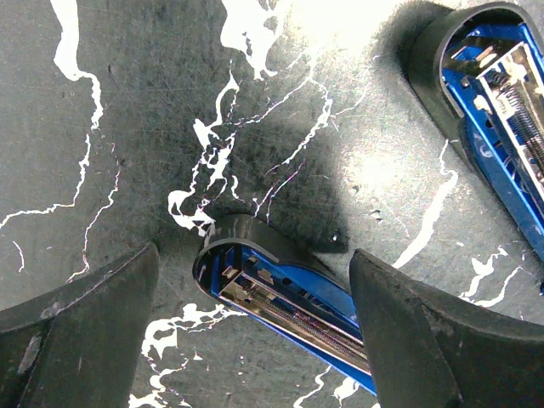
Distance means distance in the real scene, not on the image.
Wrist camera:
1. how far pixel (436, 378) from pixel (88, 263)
about 133 mm
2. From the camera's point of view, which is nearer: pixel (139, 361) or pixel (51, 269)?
pixel (51, 269)
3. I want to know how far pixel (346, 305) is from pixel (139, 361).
about 108 mm
